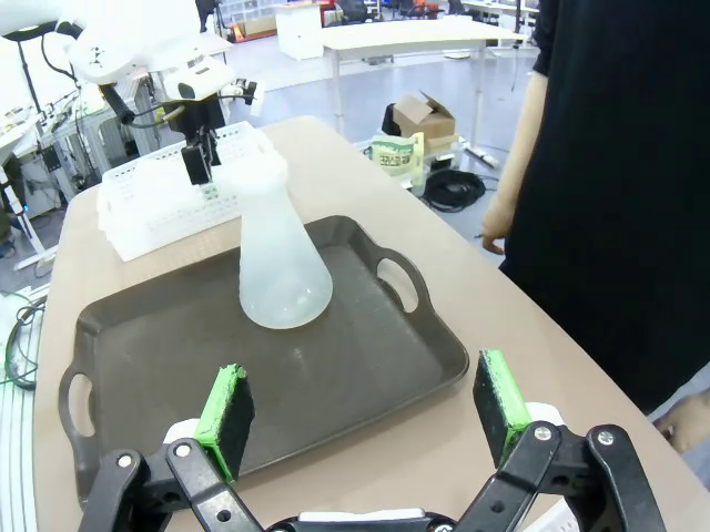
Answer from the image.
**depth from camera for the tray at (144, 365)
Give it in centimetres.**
39.7

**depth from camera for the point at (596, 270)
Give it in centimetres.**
40.0

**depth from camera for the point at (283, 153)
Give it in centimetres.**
75.3

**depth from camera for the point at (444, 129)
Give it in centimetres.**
213.0

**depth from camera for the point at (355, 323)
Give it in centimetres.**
42.8

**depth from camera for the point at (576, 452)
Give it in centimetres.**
8.2

